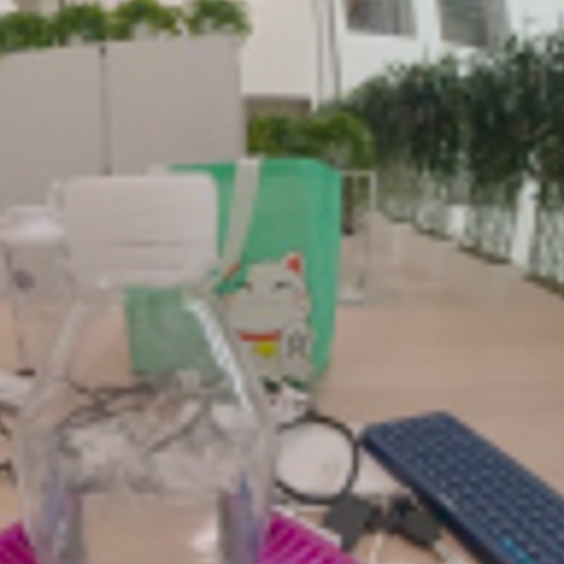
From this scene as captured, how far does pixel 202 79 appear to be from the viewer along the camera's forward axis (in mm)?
2772

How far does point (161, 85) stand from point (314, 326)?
8.338ft

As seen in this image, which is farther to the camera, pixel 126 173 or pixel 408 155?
pixel 408 155

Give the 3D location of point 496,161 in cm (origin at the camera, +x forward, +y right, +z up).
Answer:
(325.2, 152.4, 81.3)

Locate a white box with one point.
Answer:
[120,255]

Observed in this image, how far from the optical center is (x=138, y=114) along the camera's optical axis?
8.979ft

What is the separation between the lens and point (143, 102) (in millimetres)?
2731

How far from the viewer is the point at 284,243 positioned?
56.1 cm

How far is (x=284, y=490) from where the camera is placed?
0.398 metres

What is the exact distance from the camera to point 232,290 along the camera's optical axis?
1.855 feet

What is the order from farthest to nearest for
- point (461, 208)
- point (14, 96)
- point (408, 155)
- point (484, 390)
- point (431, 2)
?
1. point (431, 2)
2. point (408, 155)
3. point (461, 208)
4. point (14, 96)
5. point (484, 390)

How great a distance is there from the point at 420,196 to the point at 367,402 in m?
4.290

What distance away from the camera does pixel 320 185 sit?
1.903ft

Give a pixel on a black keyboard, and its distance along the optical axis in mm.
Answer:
(490, 508), 375 mm

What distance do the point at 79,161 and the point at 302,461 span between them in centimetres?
268.2

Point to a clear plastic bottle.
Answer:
(138,531)

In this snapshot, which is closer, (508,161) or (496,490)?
(496,490)

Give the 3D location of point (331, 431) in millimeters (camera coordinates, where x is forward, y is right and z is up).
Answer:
(516, 57, -152)

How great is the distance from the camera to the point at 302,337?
0.572m

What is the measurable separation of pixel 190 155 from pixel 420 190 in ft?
8.267
